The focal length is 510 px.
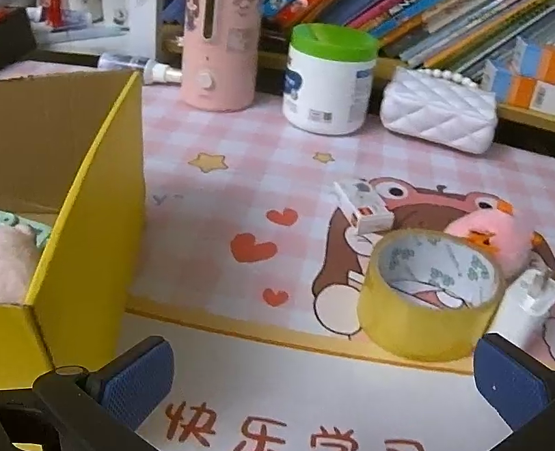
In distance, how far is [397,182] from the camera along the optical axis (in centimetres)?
46.9

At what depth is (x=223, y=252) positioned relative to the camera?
0.37 meters

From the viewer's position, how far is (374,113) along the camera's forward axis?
1.929ft

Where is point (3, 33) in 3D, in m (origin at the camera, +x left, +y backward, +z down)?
(0.402, -0.624, -0.271)

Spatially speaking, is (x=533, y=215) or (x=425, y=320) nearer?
(x=425, y=320)

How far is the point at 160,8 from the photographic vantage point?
59.1cm

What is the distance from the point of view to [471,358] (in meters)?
0.30

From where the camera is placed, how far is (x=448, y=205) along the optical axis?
0.45 m

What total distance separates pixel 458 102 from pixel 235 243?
11.65 inches

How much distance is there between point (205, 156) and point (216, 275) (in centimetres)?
16.4

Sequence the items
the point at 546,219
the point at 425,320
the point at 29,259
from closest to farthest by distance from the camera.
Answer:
the point at 29,259
the point at 425,320
the point at 546,219

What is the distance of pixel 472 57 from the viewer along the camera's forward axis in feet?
1.98

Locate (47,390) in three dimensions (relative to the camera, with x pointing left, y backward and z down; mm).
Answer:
(45, -89, 32)

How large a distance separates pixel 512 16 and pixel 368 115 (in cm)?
23.4

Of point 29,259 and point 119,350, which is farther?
point 119,350

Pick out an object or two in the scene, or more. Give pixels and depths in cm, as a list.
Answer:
- green-lidded tub (327,78): 49.1 cm
- pink plush chick (488,236): 33.9 cm
- yellow cardboard box (77,239): 20.3 cm
- white charger plug (525,304): 27.2 cm
- pink canister (220,34): 50.1 cm
- white quilted pouch (437,108): 50.5 cm

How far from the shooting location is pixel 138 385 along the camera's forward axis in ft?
0.39

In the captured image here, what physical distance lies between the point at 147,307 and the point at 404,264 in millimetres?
176
